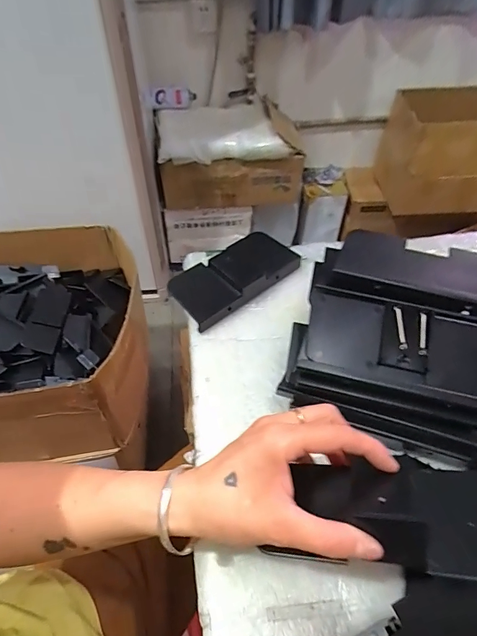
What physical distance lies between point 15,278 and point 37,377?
36.5 cm

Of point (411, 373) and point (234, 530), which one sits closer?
point (234, 530)

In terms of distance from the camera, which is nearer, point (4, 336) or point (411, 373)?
point (411, 373)

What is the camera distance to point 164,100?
152.2 centimetres

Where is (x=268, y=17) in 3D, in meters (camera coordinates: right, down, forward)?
(0.092, -0.940, 1.423)

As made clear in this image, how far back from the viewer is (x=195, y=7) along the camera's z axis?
1363 mm

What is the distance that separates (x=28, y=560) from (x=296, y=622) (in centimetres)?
20.2

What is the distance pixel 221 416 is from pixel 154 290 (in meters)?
1.289

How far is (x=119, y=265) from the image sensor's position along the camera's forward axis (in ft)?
3.735

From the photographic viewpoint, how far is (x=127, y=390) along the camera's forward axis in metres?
0.858

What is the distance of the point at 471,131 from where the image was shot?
54.24 inches

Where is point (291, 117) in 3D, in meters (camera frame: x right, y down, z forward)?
(0.209, -0.795, 1.756)

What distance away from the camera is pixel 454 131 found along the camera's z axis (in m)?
1.377

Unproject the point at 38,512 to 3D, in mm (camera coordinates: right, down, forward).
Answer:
(-138, 135, 252)

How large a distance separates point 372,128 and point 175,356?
1.178 metres

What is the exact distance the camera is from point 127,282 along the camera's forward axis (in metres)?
1.176

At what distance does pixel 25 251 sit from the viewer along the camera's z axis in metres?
1.078

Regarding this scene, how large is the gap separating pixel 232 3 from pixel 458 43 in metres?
0.799

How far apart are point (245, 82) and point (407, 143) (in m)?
0.614

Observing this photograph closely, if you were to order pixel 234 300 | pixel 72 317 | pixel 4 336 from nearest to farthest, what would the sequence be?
pixel 234 300
pixel 4 336
pixel 72 317

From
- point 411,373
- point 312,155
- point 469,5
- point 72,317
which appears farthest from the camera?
point 312,155

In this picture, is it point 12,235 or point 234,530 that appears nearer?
point 234,530

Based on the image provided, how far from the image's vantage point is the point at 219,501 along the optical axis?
222 mm
